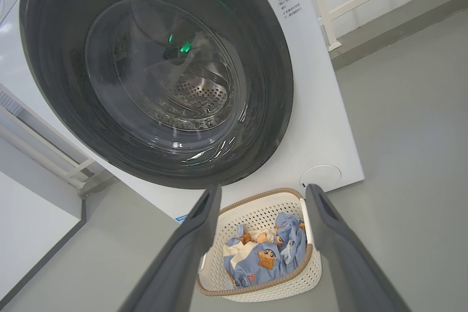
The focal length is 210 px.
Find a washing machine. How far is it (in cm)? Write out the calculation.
Position in the image: (184, 86)
Endpoints: (28, 110), (345, 110)
Size in the image = 345 − 28 = 317 px
Physical size ≈ 63.5 cm
Distance = focal length × physical size ÷ size in the image = 210 × 63.5 ÷ 317 = 42.1 cm
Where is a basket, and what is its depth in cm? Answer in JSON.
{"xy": [254, 211], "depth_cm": 57.2}
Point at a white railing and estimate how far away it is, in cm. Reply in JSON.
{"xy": [327, 15], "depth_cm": 100.0}
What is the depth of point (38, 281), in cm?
112.4
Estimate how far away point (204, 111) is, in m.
0.473
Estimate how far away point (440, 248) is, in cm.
38.9
